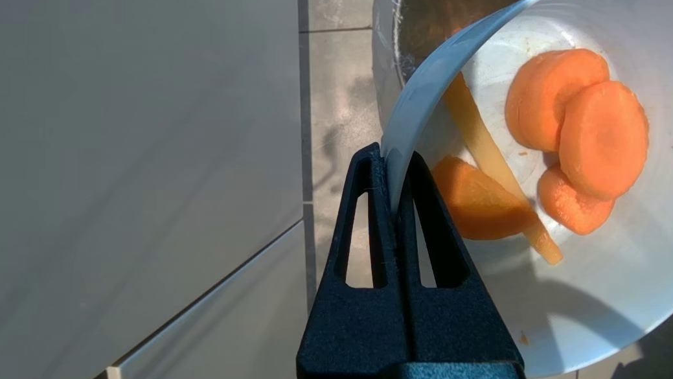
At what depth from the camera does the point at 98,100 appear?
23.1 cm

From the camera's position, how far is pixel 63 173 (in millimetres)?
219

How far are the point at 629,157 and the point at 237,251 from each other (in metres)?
0.311

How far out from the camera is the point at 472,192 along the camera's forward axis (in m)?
0.143

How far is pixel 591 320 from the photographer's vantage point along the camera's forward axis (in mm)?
138

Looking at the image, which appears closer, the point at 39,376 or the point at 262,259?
the point at 39,376

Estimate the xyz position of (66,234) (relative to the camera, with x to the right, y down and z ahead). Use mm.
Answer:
(-139, 23, 219)

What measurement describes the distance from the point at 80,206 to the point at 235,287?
0.163m

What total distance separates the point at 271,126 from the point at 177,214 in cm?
18.5

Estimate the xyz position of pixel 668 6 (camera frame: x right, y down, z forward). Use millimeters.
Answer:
(82, -45, 98)

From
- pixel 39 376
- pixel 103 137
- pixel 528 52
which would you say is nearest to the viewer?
pixel 528 52

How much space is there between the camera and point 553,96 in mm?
124

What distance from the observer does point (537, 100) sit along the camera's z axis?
0.126 m

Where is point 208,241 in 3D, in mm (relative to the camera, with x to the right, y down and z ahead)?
(-97, 39, 321)

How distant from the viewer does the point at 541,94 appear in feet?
0.411

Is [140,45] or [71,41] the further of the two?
[140,45]

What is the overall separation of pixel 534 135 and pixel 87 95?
0.220m

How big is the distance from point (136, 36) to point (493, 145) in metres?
0.224

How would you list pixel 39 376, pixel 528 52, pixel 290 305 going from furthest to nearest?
pixel 290 305 > pixel 39 376 > pixel 528 52

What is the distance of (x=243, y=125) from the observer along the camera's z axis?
0.379 metres

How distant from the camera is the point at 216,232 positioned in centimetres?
33.2

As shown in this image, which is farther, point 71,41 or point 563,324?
point 71,41

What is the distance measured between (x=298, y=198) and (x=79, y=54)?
33.9 cm
